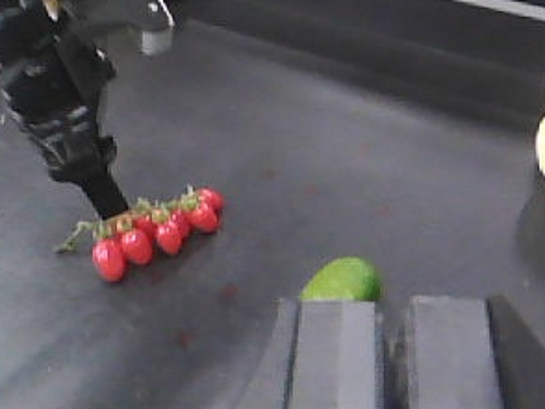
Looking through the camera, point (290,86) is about 0.963 meters away.
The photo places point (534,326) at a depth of 0.660 meters.
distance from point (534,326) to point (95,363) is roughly 0.319 meters
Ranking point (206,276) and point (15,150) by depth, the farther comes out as point (15,150).
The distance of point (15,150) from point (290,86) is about 0.275 meters.
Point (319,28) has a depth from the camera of 1.056 meters.
